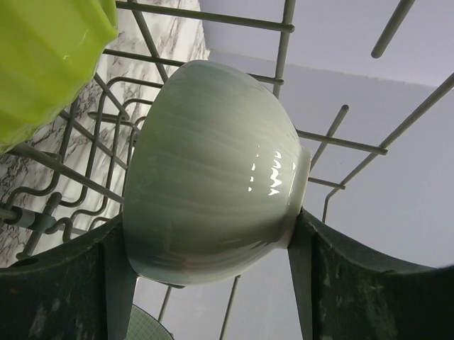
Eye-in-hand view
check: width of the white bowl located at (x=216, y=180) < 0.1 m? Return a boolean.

true

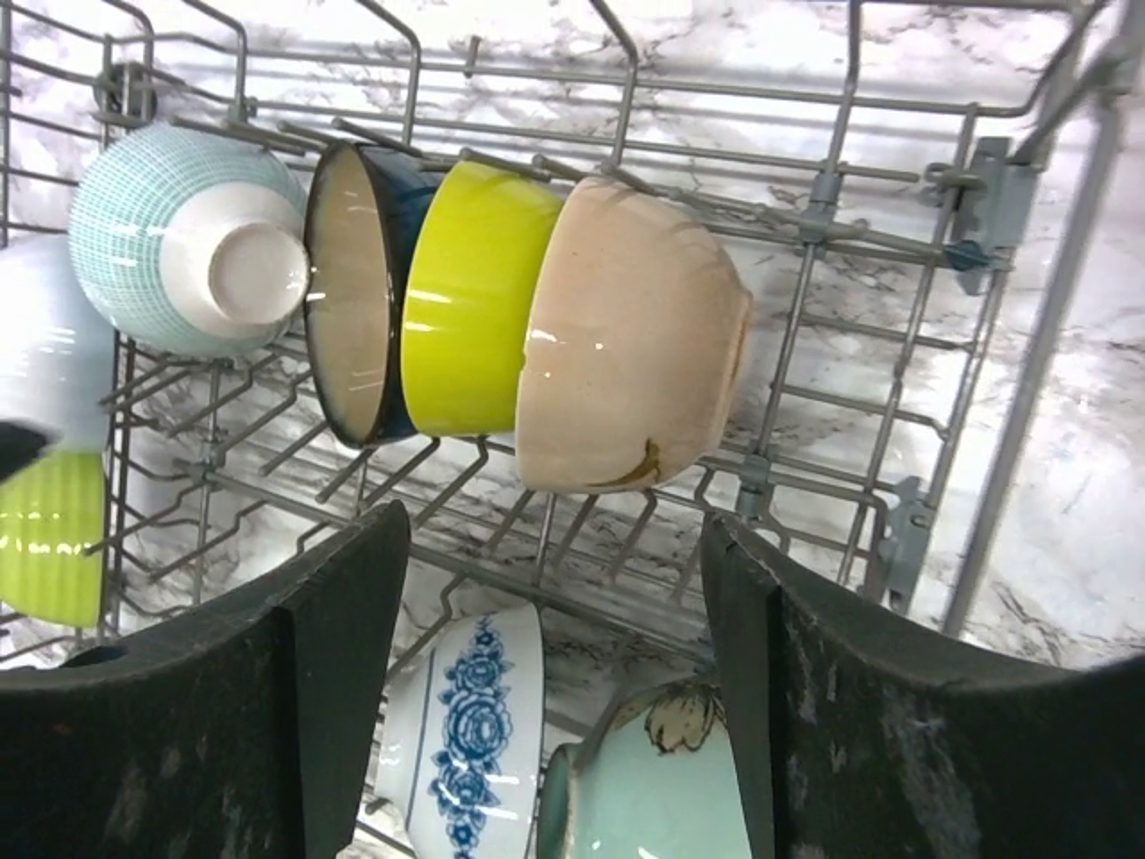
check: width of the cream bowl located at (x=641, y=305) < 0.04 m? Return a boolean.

false

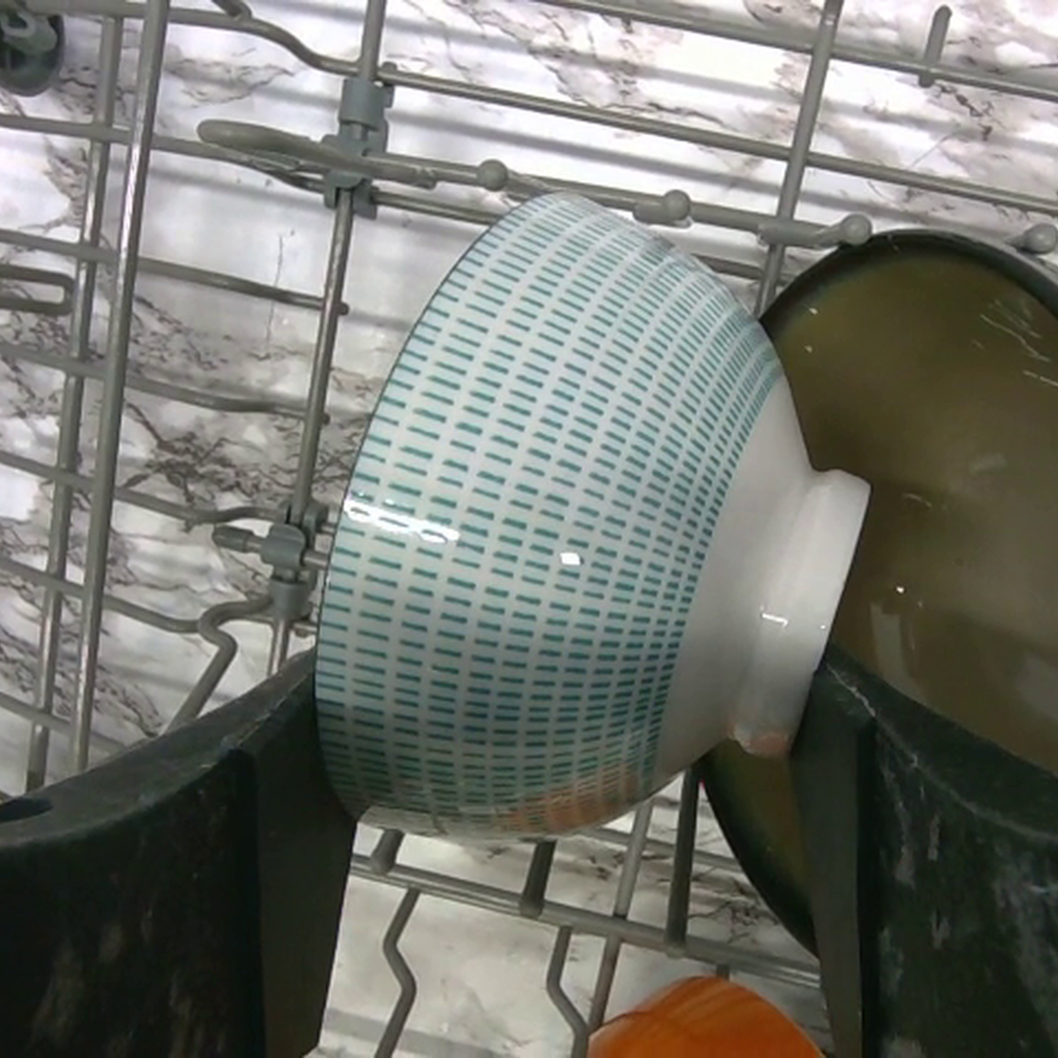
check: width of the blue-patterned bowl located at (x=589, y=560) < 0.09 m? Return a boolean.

true

